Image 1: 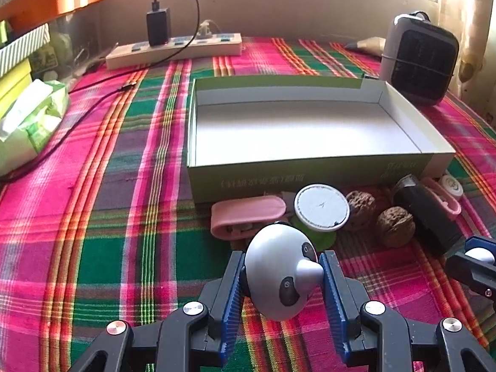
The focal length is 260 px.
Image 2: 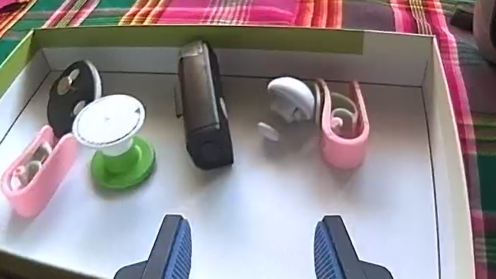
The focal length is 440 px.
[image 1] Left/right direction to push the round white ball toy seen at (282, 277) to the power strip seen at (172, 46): left.
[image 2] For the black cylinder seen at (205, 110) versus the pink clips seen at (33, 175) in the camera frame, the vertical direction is up.
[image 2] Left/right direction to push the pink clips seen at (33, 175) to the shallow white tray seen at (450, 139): right.
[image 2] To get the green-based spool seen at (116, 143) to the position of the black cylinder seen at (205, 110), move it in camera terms 3.7 cm to the right, 1.4 cm up and 1.4 cm forward.
